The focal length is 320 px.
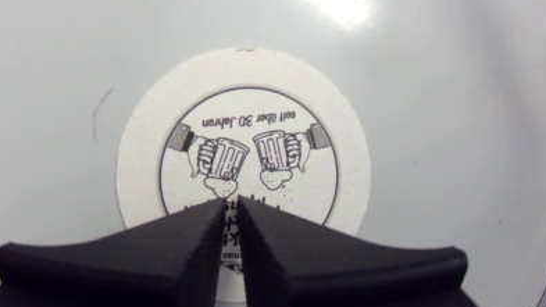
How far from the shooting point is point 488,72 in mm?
151

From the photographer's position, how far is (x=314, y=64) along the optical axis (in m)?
0.128

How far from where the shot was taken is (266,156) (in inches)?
5.56

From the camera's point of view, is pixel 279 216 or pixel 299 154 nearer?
pixel 279 216

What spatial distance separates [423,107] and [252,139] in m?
0.082

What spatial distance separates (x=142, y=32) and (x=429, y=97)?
133mm

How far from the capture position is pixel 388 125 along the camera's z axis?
13.3cm

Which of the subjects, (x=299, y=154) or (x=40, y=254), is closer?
(x=40, y=254)

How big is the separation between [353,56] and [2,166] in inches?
6.28

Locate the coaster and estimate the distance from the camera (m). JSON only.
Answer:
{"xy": [243, 152], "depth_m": 0.139}

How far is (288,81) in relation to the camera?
0.144 meters

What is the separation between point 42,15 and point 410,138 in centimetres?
17.5

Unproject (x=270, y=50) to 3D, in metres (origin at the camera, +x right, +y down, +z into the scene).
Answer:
(-0.001, -0.043, 0.127)

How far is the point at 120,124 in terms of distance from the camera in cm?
11.0

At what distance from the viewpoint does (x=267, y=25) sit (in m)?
0.122

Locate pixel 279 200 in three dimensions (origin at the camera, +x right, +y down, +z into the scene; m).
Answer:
(0.003, 0.021, 0.142)

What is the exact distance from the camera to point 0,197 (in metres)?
0.095

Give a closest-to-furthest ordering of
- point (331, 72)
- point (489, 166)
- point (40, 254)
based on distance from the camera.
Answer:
point (40, 254)
point (331, 72)
point (489, 166)
